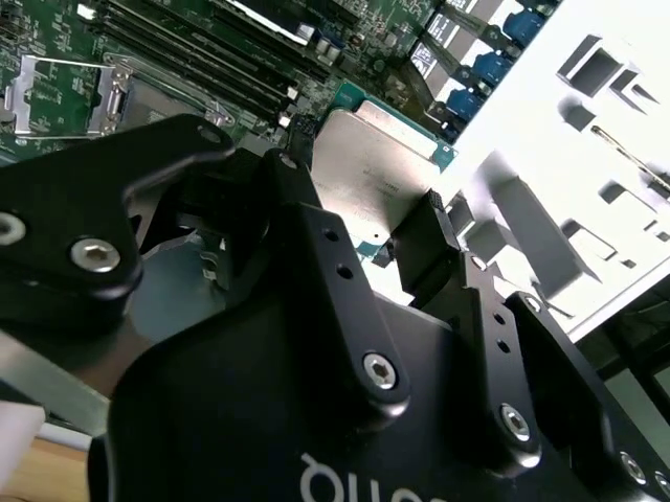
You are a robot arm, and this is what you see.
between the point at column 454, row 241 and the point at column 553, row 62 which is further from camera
The point at column 553, row 62

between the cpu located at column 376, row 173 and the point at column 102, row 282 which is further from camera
The cpu located at column 376, row 173

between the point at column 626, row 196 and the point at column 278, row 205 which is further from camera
The point at column 626, row 196

